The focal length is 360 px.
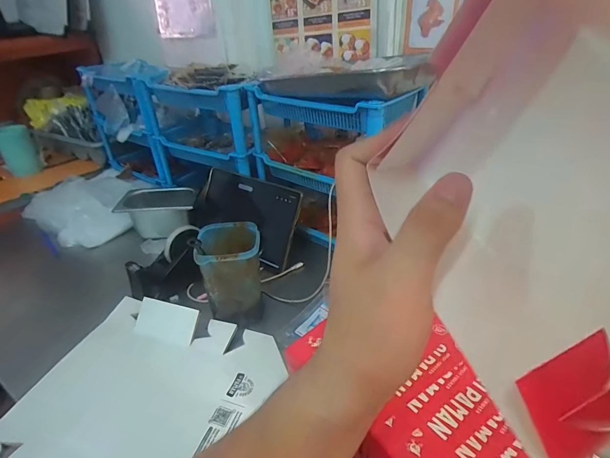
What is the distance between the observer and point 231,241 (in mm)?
619

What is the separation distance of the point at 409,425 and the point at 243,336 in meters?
0.307

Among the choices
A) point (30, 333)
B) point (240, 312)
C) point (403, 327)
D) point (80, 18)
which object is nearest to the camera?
point (403, 327)

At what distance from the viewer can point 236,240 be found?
0.616m

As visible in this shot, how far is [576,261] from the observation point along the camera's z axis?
0.189 meters

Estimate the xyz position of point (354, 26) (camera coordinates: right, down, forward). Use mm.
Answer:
(100, -412, 735)

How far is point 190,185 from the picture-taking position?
1007mm

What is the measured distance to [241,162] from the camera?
777mm

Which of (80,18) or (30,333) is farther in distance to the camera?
(80,18)

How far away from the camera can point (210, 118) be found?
3.119ft

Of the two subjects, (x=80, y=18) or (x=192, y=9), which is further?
(x=80, y=18)

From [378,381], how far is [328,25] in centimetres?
77.6

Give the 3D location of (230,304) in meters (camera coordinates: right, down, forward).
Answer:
(-0.122, 0.122, 0.588)

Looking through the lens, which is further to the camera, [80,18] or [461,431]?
[80,18]

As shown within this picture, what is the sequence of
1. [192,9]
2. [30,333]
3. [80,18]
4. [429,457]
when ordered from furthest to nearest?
1. [80,18]
2. [30,333]
3. [192,9]
4. [429,457]

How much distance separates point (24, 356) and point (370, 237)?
1.330m

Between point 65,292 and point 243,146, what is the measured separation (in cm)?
69.5

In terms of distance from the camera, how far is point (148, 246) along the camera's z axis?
78.1 cm

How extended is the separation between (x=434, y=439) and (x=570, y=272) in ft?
0.716

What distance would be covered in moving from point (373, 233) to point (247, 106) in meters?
0.601

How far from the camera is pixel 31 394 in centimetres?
49.4

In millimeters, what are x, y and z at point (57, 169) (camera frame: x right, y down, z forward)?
(-897, -215, 1306)

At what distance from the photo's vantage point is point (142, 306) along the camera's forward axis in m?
0.604
